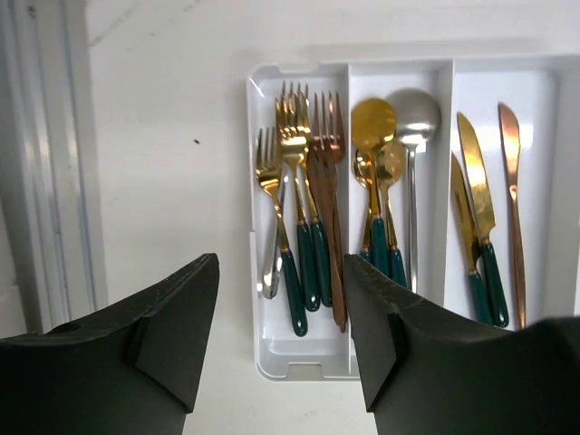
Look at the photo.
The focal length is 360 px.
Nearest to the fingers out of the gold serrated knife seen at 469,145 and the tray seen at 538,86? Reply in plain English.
The gold serrated knife — that one's closer.

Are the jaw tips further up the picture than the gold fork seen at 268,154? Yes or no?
No.

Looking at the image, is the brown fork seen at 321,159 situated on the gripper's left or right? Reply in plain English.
From what I can see, right.

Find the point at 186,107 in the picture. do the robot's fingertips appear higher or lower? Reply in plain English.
In the picture, the robot's fingertips appear lower than the point at 186,107.

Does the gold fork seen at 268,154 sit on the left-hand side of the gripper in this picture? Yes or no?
Yes.

